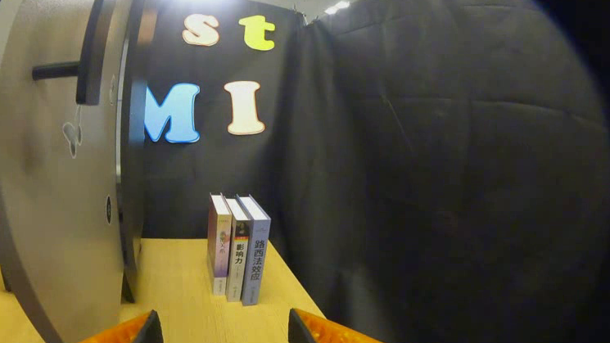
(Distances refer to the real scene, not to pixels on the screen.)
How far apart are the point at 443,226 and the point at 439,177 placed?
16.1 cm

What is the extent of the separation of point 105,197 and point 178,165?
0.668m

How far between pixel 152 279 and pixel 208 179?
20.61 inches

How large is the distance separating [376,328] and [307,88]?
113.5 centimetres

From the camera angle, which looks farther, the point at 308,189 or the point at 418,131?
the point at 308,189

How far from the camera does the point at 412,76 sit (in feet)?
2.568

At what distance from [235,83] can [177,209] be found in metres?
0.664

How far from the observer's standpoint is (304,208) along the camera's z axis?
1050 mm

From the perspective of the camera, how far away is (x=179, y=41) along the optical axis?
0.939 m

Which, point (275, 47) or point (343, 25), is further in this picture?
point (275, 47)

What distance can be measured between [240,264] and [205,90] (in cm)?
82.2

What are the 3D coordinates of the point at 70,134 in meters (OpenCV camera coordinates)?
(-0.169, -0.039, 0.135)

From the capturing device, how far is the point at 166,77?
2.923 feet

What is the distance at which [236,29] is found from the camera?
43.33 inches

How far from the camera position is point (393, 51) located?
0.836m

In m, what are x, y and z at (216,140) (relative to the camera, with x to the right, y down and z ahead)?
(-0.344, -0.145, 0.990)

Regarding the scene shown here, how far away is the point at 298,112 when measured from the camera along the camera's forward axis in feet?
3.715

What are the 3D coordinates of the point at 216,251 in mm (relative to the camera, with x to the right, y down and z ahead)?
(-180, 192, 502)

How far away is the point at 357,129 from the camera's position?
0.967 m

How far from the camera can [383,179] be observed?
34.35 inches

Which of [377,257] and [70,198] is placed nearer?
[70,198]

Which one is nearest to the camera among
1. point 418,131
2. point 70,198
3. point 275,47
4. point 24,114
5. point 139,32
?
point 24,114

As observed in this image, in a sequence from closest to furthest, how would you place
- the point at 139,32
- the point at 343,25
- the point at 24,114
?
the point at 24,114 → the point at 139,32 → the point at 343,25
